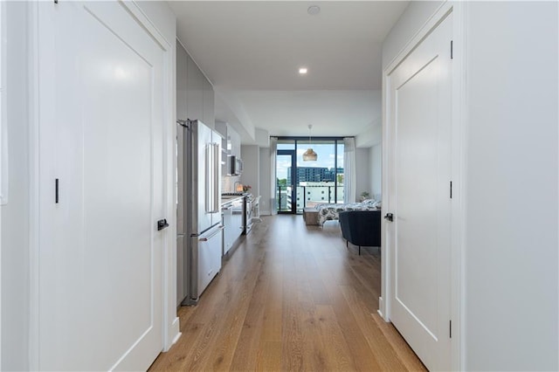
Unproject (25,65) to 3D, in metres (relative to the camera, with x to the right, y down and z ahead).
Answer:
(-0.87, -0.41, 0.95)

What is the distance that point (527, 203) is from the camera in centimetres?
103

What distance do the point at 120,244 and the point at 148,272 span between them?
1.26 feet

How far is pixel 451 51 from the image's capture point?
1.50 m

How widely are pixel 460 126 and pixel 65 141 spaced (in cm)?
181

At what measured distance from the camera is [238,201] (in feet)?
17.5

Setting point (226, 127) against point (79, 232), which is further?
point (226, 127)

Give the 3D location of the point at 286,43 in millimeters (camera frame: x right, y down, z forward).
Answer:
(61, -1319, 2561)

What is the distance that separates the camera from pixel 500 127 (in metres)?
1.15

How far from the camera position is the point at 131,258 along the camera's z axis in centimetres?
159

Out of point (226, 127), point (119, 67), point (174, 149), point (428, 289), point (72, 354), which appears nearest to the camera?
point (72, 354)

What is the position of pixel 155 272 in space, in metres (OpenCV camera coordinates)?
(-0.83, 0.59, 1.87)

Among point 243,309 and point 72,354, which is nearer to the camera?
point 72,354

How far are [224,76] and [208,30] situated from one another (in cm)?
101

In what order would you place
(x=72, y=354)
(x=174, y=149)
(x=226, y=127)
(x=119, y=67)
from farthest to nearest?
(x=226, y=127) > (x=174, y=149) > (x=119, y=67) > (x=72, y=354)

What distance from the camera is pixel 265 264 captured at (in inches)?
157

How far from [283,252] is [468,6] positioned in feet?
13.0

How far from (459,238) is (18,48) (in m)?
2.02

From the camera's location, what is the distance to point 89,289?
1259 millimetres

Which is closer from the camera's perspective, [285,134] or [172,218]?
[172,218]

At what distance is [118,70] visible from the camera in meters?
1.44

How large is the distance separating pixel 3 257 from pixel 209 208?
2.20m

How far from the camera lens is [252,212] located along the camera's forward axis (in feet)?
26.1
